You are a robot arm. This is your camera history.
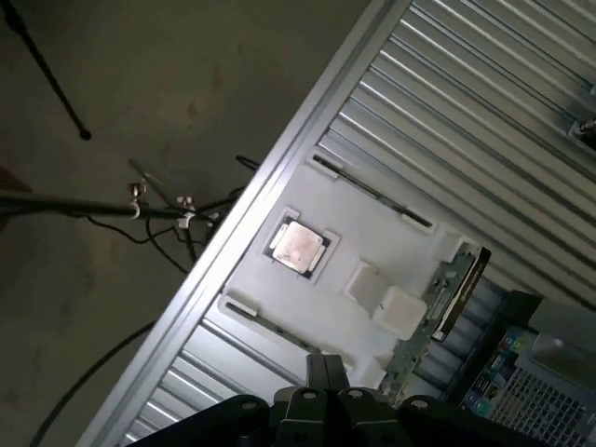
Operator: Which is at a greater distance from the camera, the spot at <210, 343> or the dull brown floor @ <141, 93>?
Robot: The more distant is the dull brown floor @ <141, 93>.
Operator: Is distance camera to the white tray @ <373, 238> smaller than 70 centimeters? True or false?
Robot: true
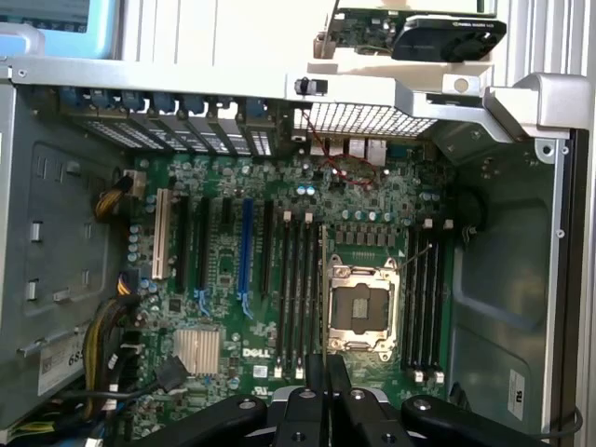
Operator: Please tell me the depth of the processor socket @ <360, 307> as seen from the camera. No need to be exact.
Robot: The camera is 36 centimeters from the processor socket @ <360, 307>.
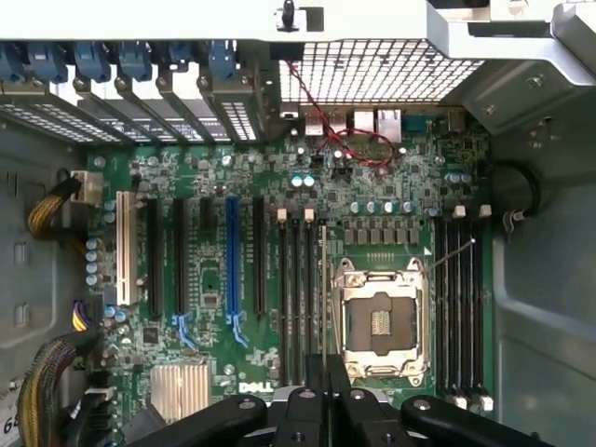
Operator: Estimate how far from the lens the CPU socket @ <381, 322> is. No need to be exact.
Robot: The CPU socket @ <381, 322> sits about 29 centimeters away.
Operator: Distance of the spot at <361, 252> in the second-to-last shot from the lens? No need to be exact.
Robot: Maybe 37 centimeters.
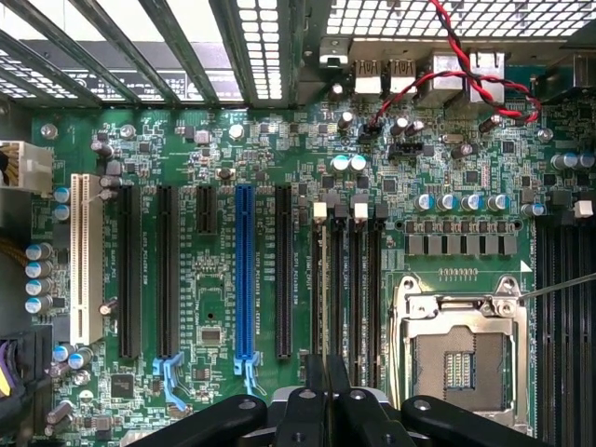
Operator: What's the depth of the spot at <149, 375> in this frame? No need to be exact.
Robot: Looks like 20 centimeters.
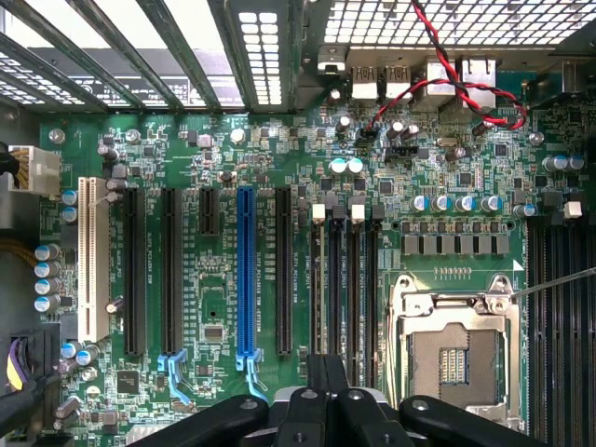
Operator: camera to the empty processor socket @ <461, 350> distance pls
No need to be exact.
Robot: The empty processor socket @ <461, 350> sits about 21 centimeters away.
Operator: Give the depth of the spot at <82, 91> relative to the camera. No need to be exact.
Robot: I'd estimate 18 centimeters.
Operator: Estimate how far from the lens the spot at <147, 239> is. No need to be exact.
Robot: The depth is 20 centimeters.
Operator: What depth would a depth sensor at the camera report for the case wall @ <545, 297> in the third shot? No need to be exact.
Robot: 24 centimeters or so.
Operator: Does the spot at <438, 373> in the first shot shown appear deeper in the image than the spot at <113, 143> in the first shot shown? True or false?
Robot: false
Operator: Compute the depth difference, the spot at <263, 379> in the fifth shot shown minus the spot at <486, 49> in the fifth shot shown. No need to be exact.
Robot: I'd say 3 centimeters.
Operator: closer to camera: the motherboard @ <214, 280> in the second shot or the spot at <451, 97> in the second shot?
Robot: The nearer one is the spot at <451, 97> in the second shot.
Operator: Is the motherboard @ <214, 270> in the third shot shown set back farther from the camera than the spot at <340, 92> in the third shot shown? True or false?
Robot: true
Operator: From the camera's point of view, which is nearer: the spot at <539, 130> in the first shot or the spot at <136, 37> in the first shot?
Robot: The spot at <539, 130> in the first shot, it seems.
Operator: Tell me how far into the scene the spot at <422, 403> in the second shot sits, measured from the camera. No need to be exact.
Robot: Somewhere near 10 centimeters.
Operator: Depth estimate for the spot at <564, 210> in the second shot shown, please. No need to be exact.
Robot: 22 centimeters or so.
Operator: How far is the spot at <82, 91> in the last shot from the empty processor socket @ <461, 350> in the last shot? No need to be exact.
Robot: Estimated: 24 centimeters.
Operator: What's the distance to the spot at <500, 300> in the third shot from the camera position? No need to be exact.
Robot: Somewhere near 29 centimeters.
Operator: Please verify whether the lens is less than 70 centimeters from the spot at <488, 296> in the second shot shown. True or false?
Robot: true
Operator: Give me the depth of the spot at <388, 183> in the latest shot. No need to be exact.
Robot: Around 21 centimeters.
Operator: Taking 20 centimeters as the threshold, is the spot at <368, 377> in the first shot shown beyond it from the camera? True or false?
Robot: true
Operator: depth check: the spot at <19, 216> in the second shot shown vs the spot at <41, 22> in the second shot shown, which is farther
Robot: It's the spot at <41, 22> in the second shot shown.
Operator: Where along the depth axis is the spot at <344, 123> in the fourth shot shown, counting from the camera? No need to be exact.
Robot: Roughly 19 centimeters from the viewpoint.
